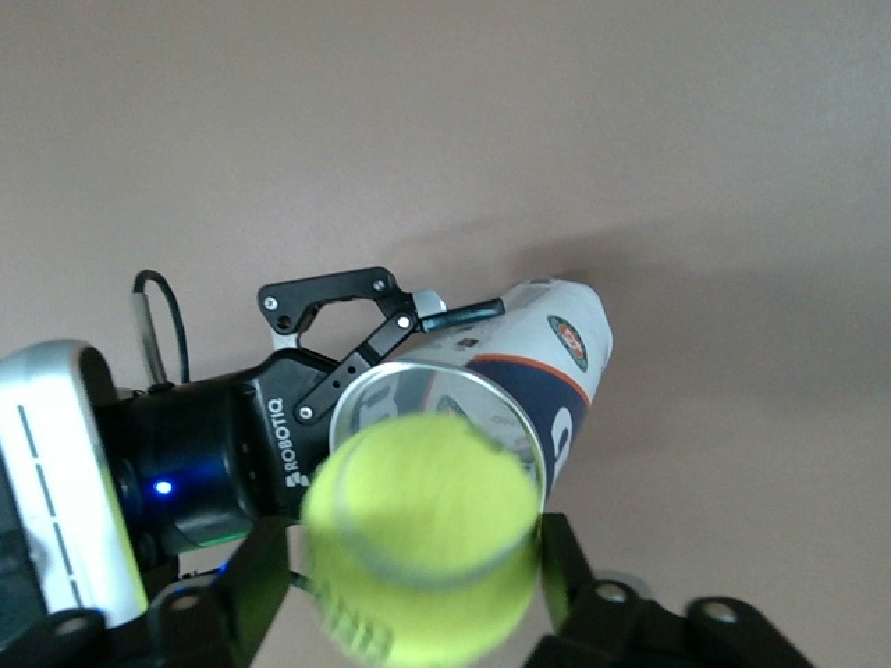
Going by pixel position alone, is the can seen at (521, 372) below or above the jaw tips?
Above.
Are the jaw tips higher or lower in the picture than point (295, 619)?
Higher.
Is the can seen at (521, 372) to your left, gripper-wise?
No.
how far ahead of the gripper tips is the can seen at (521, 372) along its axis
Around 2.3 centimetres.
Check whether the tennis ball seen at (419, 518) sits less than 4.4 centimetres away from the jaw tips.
Yes.
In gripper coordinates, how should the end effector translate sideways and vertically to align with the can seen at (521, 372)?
Right by 3.5 centimetres, up by 4.5 centimetres.
